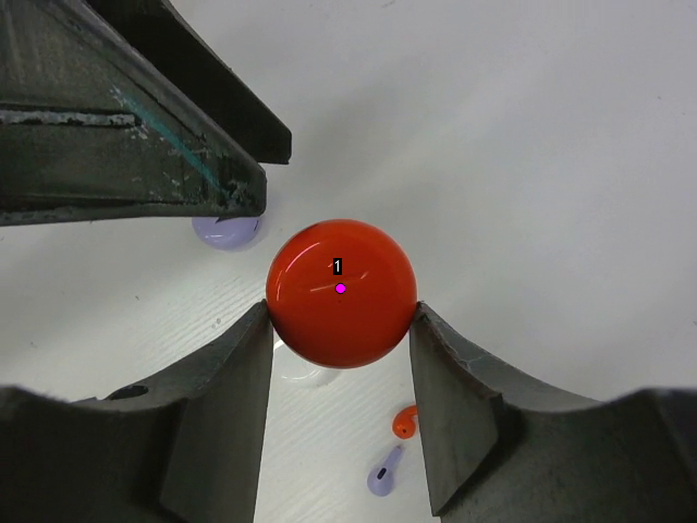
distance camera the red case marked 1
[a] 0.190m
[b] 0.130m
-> b
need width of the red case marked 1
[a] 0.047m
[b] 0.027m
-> a
